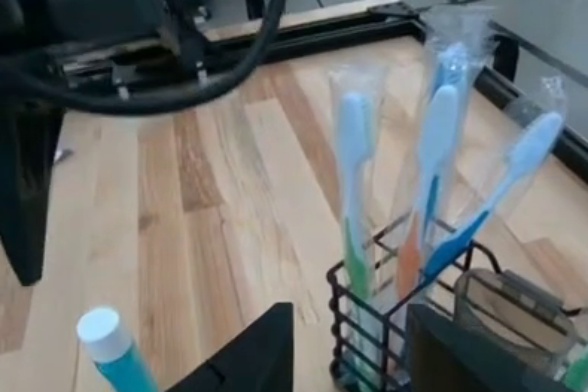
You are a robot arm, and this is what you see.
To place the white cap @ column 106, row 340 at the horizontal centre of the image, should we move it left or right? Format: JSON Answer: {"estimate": "right"}
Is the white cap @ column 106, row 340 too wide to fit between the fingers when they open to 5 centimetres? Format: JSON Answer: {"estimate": false}
